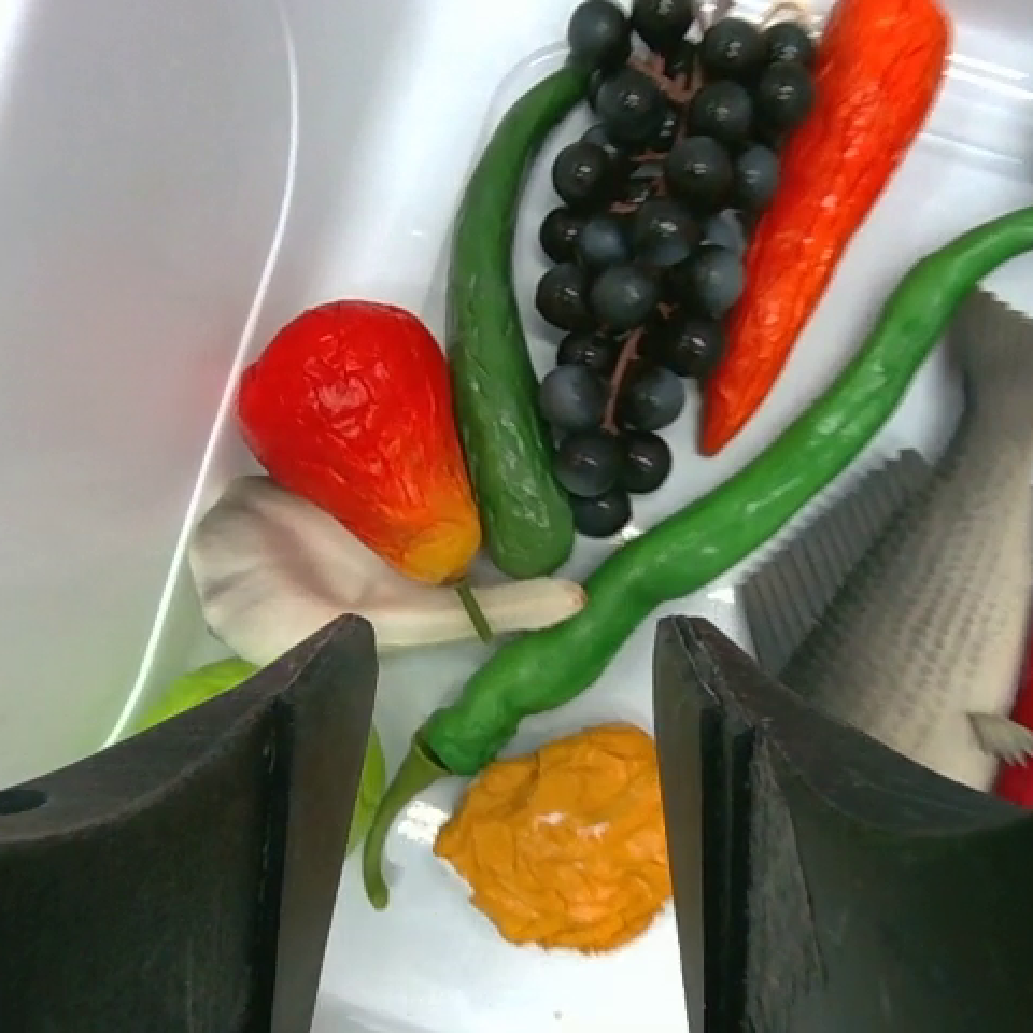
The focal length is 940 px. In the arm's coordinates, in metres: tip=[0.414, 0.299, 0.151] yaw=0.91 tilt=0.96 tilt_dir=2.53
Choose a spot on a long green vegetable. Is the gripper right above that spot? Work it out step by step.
Long green vegetable: at (539, 672)
Where the gripper would land: (555, 619)
Gap right in the picture ≈ -0.005 m
Gap up in the picture ≈ -0.014 m
Picture right, in the arm's axes = (cos(yaw), sin(yaw)) = (cos(0.91), sin(0.91)) = (0.614, 0.790)
Picture up, in the arm's axes = (-sin(yaw), cos(yaw)) = (-0.790, 0.614)
Move = gap right × picture right + gap up × picture up = -0.005 × (0.614, 0.790) + (-0.014) × (-0.790, 0.614) = (0.008, -0.013) m
Target = tip + move = (0.414, 0.299) + (0.008, -0.013) = (0.422, 0.286) m
Length of the move = √(0.008² + (-0.013)²) = 0.015 m
Lined up (within 0.02 m)? 0.015 < 0.02, so yes
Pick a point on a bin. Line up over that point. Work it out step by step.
Bin: at (153, 177)
Where the gripper would land: (555, 619)
Gap right in the picture ≈ -0.079 m
Gap up in the picture ≈ 0.095 m
Picture right, in the arm's axes = (cos(yaw), sin(yaw)) = (cos(0.91), sin(0.91)) = (0.614, 0.790)
Picture up, in the arm's axes = (-sin(yaw), cos(yaw)) = (-0.790, 0.614)
Move = gap right × picture right + gap up × picture up = -0.079 × (0.614, 0.790) + 0.095 × (-0.790, 0.614) = (-0.124, -0.004) m
Target = tip + move = (0.414, 0.299) + (-0.124, -0.004) = (0.290, 0.295) m
Length of the move = √((-0.124)² + (-0.004)²) = 0.124 m
Lined up already (within 0.02 m)? 0.124 ≥ 0.02, so no
